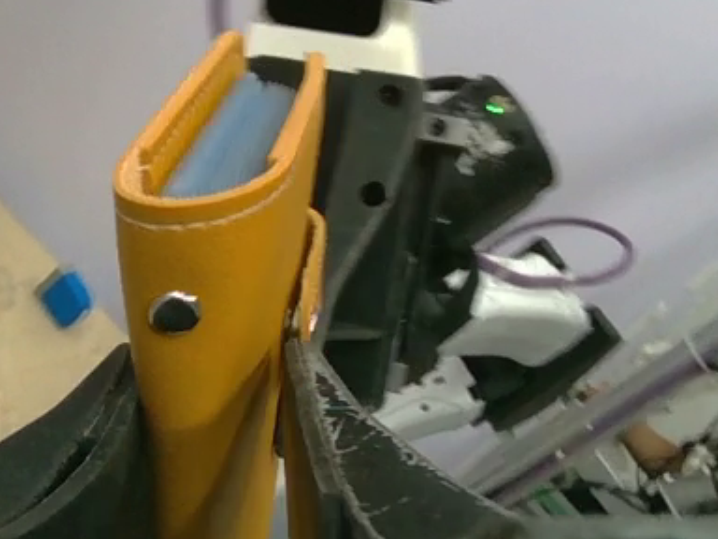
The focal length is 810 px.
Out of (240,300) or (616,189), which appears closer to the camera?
(240,300)

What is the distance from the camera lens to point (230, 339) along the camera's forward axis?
0.382 ft

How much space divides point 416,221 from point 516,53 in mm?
566

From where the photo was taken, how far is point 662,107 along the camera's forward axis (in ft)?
2.58

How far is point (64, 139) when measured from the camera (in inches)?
31.43

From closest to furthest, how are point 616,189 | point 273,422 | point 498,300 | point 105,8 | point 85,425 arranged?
point 85,425
point 273,422
point 498,300
point 105,8
point 616,189

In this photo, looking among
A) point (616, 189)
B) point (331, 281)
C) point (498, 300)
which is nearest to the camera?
point (331, 281)

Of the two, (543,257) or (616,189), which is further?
(616,189)

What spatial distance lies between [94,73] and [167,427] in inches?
28.76

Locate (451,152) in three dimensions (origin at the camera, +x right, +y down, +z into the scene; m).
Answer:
(0.029, -0.037, 0.260)

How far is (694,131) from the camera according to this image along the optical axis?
792 millimetres

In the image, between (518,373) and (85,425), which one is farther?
(518,373)

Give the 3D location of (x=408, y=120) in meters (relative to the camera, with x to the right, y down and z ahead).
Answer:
(0.014, -0.044, 0.238)

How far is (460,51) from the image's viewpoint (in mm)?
779

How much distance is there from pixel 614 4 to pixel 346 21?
22.49 inches

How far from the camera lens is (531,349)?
1.781 feet

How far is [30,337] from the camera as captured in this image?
72.5 centimetres

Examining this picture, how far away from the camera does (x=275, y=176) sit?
0.372 ft

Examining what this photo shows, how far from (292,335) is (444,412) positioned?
465 mm

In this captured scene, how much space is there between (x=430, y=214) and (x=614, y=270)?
2.014ft

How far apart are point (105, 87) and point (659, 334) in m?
0.60

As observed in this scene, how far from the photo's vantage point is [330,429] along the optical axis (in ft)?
0.33

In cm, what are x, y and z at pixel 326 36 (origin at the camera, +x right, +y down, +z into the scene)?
(-1.1, -7.8, 26.5)
